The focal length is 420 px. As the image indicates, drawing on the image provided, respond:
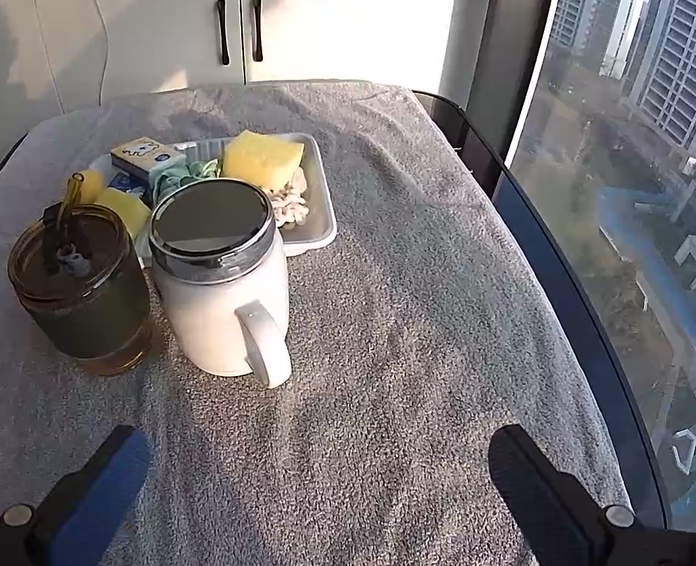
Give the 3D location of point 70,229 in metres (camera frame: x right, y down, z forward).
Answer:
(-0.186, -0.039, 0.234)

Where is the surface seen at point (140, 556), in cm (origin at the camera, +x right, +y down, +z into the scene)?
(-12.8, 17.0, 19.4)

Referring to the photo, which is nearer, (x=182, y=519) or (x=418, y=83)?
(x=182, y=519)

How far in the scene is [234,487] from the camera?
0.23m

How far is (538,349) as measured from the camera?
0.33 metres

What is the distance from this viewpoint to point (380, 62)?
721mm

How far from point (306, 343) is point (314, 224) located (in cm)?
11.6

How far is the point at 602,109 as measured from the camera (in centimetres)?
65.0

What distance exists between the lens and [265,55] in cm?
66.8

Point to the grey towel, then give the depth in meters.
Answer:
[384,382], 0.296 meters

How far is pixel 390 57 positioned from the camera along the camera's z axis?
2.348 feet

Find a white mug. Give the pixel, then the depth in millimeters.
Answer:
[225, 294], 226 millimeters

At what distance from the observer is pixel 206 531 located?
0.21 m

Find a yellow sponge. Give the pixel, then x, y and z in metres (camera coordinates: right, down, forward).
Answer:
[263,157], at (-0.078, -0.120, 0.375)

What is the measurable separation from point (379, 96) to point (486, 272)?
1.280ft

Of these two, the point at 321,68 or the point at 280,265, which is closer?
the point at 280,265

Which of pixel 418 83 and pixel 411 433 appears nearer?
pixel 411 433

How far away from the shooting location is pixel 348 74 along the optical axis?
0.73 metres

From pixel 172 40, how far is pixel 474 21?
1.837 feet

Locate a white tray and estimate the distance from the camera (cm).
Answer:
(319, 233), 35.9 cm

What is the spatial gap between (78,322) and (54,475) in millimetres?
121

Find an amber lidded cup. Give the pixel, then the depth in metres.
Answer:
(83, 297), 0.207 metres

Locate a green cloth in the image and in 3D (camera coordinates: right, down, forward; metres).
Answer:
(181, 174), at (-0.163, -0.110, 0.378)
